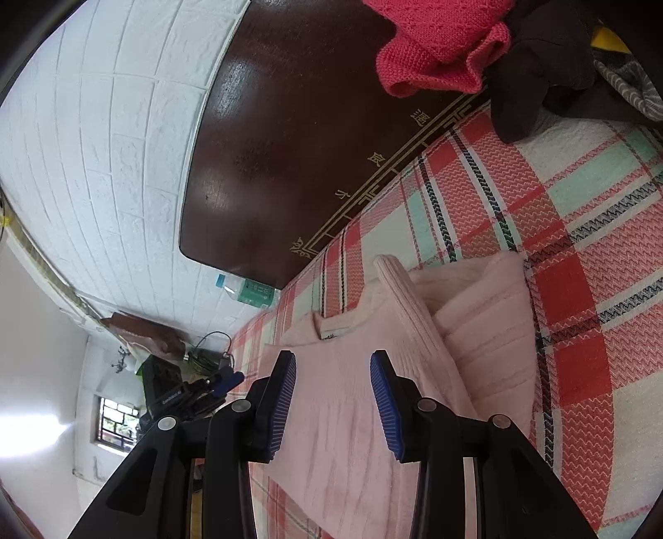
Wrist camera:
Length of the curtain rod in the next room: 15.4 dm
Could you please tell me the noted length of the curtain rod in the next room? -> The curtain rod's noted length is 15.4 dm.
Need to know the nearer one: the spot at (214, 340) or the spot at (261, 311). Format: JSON -> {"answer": "spot at (261, 311)"}
If you measured straight from the point at (489, 328) to the spot at (190, 313) with a ruler, what would you get (millimeters)? Format: JSON -> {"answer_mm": 946}
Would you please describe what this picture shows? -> A black gripper with blue-tipped fingers reaches towards a pale pink garment on a red, white and green checked cloth, with a dark brown board, more clothing and a white brick-patterned wall beyond.
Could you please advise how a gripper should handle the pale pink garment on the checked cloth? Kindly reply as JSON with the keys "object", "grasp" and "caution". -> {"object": "pale pink garment", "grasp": "pinch a raised fold of the fabric between the fingertips and lift slowly", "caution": "avoid gripping the checked cloth underneath and do not pull hard, as the knit may stretch"}
